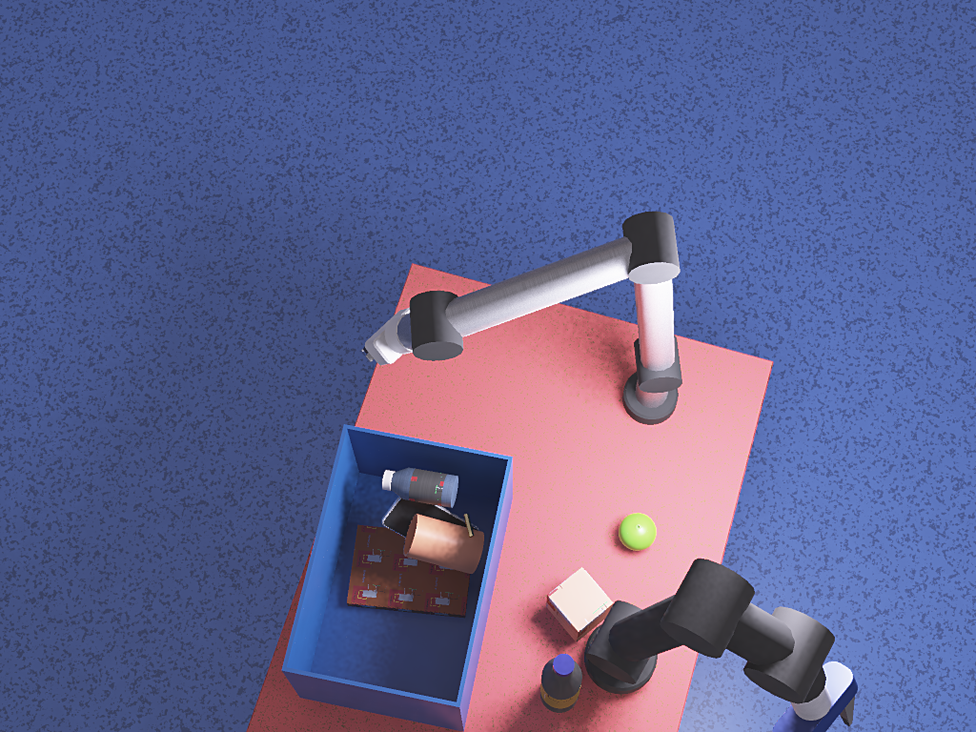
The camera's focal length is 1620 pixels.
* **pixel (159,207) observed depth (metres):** 3.7
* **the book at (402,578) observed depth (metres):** 2.6
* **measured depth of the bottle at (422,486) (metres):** 2.4
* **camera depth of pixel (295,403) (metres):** 3.5
